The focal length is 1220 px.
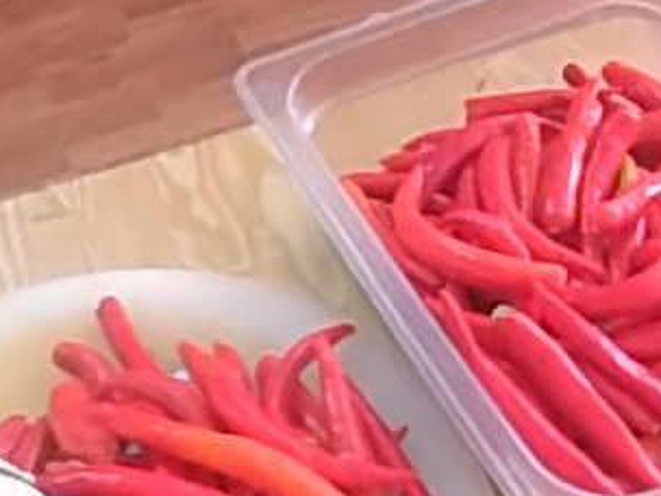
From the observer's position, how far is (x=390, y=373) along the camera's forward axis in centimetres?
58.7

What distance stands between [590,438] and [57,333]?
266 millimetres

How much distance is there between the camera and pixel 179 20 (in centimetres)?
199.3

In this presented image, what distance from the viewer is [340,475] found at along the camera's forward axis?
0.504 m

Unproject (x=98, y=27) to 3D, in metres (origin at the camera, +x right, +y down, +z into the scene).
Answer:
(-0.358, -0.346, 2.004)

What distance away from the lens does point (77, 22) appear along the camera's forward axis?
2.028 meters

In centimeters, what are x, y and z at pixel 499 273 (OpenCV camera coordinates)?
(7.6, 1.1, 54.6)

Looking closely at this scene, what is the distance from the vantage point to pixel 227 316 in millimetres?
620

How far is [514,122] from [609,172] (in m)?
0.064

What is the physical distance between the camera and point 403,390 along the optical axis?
57.9 cm

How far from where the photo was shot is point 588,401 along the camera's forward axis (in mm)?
517

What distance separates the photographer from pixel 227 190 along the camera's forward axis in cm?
70.9

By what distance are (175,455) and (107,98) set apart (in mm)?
1450

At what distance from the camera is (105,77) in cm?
191.2

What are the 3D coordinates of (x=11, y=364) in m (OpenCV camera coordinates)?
(-0.149, 0.056, 0.606)

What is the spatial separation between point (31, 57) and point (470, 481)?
5.202 ft
